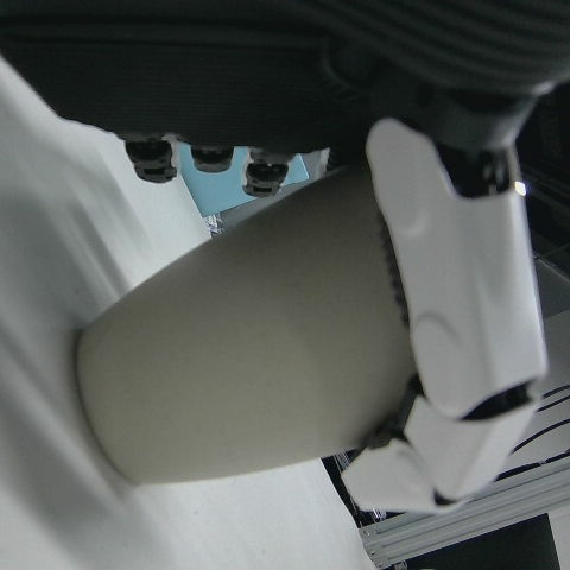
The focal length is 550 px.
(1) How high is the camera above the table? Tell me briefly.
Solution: The camera is at 6.9 cm.
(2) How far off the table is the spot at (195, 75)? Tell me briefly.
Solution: It's 6.7 cm up.
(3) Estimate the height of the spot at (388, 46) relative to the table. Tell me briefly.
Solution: It's 8.9 cm up.
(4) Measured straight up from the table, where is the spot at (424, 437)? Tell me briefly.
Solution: It's 7.8 cm up.
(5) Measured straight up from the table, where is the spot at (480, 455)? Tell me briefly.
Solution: It's 8.4 cm up.
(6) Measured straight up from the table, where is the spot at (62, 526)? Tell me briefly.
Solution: It's 0.0 cm up.
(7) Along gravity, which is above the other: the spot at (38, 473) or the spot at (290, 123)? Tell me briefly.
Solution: The spot at (290, 123) is higher.
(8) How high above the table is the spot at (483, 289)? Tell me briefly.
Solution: It's 9.1 cm up.
